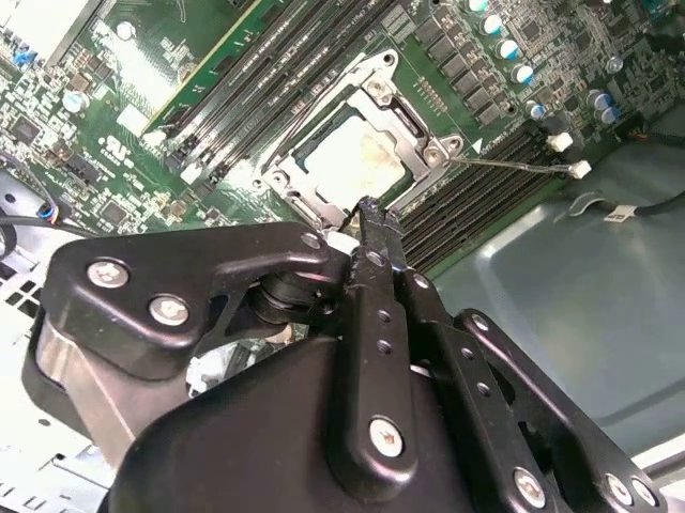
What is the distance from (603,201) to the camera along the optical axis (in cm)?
21.6

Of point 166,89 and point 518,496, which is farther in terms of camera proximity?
point 166,89

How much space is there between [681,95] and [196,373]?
354mm

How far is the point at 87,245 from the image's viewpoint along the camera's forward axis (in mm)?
73

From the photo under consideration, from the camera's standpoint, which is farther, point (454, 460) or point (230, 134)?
point (230, 134)

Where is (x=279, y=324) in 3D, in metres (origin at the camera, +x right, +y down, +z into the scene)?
(-0.016, 0.018, 0.110)

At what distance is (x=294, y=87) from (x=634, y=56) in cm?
16.8

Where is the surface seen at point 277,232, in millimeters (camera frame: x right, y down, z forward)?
(-16, -6, 108)

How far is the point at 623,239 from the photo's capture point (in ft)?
0.640

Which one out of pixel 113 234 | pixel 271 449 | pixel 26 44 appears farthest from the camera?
pixel 113 234

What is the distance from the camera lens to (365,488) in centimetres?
5.8

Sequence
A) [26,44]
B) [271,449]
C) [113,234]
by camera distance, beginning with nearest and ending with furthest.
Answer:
[271,449] < [26,44] < [113,234]

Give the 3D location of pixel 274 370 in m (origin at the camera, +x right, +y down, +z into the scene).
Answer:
(-0.011, 0.020, 0.074)

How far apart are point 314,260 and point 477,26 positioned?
159 mm

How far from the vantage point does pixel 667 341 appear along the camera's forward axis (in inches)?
6.00

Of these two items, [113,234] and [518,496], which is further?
[113,234]

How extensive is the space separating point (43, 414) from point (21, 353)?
5.2 cm

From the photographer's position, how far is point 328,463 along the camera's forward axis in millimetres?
62

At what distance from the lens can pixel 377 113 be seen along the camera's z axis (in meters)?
0.211

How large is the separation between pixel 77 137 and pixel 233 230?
175 mm

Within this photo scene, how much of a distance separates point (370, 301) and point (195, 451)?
5.0 centimetres

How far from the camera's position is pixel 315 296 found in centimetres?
11.2

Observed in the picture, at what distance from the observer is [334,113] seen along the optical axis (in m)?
0.213
